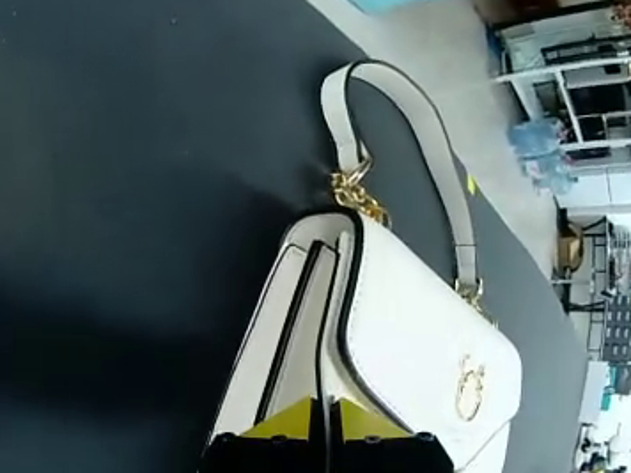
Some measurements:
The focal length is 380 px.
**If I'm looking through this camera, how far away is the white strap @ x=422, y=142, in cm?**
approx. 24.8 cm

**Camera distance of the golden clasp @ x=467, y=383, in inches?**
approx. 6.5 in

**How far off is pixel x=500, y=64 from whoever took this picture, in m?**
approx. 3.024 m

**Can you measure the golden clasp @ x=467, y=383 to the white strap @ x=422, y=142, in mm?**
approx. 161 mm

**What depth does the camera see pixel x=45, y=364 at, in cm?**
approx. 9.0 cm

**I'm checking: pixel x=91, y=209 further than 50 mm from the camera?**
yes

